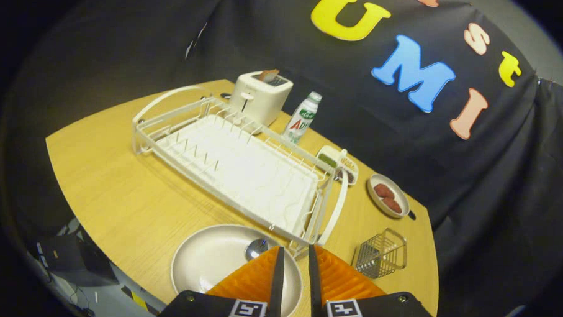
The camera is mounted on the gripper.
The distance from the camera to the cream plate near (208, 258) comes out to 24.2cm.
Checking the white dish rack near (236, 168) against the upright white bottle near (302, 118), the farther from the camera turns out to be the upright white bottle.
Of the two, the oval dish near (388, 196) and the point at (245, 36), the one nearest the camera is the oval dish near (388, 196).
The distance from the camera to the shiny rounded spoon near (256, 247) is 27.3cm.
